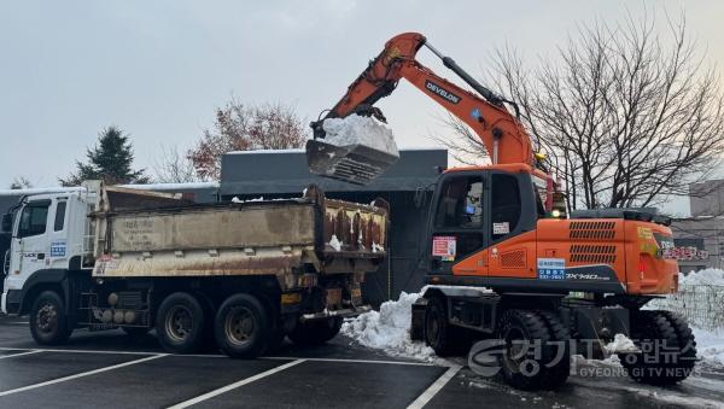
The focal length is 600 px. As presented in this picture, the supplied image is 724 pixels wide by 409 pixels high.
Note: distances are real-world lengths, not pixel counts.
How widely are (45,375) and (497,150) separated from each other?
7.66 metres

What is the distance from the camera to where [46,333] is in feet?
38.2

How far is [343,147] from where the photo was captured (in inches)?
412

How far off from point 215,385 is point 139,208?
4.74m

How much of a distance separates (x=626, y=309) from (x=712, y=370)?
255 cm

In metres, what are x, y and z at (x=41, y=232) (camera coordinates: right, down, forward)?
(-6.50, 0.56, 12.11)

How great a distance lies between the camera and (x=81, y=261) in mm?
11570

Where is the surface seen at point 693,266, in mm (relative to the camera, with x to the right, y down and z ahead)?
(17295, 3213, 31156)

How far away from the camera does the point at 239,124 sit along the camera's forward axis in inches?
1566

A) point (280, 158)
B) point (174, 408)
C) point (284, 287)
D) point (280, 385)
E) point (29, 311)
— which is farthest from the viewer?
point (280, 158)

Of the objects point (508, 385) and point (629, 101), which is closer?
point (508, 385)

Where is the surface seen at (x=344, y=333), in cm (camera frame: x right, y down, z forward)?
(-38, 280, 1294)

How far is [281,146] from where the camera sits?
37.8 meters

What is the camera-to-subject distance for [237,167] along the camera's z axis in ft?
59.8

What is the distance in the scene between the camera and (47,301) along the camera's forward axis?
1169 cm

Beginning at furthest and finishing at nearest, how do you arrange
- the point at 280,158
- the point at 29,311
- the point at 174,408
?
1. the point at 280,158
2. the point at 29,311
3. the point at 174,408

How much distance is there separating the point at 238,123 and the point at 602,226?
34.6 metres

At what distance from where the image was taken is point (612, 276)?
24.3ft

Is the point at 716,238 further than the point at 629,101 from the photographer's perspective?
Yes

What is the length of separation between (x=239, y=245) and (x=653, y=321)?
6.40 m

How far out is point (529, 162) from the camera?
364 inches

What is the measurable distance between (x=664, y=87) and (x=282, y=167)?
10.4 metres

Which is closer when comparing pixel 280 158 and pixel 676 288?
pixel 676 288
